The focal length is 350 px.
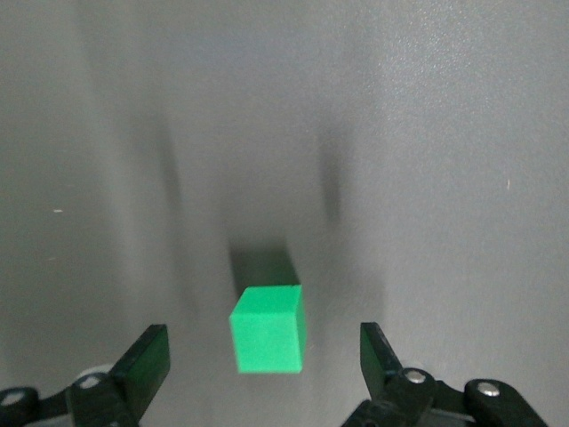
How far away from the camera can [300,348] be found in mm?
187

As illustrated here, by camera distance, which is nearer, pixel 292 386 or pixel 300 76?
pixel 300 76

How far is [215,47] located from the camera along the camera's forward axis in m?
0.182

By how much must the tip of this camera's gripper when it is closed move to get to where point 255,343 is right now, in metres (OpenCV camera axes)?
(-0.006, 0.004, 0.016)

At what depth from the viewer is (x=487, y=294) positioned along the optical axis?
194mm

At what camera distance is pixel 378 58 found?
17.3 centimetres

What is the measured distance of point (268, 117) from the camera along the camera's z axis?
187 millimetres

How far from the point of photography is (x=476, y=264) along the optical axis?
0.191 metres

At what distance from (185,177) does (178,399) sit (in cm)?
15.7

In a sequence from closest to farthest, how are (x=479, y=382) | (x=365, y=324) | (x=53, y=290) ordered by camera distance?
1. (x=479, y=382)
2. (x=365, y=324)
3. (x=53, y=290)

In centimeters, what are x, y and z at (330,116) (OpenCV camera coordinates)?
(2.3, -5.4, 18.3)

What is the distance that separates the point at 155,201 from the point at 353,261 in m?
0.123

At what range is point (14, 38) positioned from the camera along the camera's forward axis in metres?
0.194

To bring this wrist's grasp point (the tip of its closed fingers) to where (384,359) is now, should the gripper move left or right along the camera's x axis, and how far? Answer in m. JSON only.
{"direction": "right", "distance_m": 0.044}

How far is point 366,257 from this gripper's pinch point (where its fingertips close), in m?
0.076

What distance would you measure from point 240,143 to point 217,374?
0.502ft

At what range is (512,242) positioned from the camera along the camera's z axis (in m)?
0.186

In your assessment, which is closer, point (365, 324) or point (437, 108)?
point (365, 324)

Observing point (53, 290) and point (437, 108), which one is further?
point (53, 290)

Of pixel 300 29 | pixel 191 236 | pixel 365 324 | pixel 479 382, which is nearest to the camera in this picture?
pixel 479 382

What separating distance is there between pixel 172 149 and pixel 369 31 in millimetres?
123

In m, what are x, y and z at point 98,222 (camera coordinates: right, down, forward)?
(-0.119, 0.003, 0.215)

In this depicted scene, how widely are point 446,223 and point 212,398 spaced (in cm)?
19.1

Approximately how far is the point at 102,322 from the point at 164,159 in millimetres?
123

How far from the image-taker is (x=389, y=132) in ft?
0.593

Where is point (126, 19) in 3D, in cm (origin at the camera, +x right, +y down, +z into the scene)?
(-8.7, -10.7, 18.4)

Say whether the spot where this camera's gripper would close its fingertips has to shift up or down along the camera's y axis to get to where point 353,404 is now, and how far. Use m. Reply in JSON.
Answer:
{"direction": "down", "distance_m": 0.059}
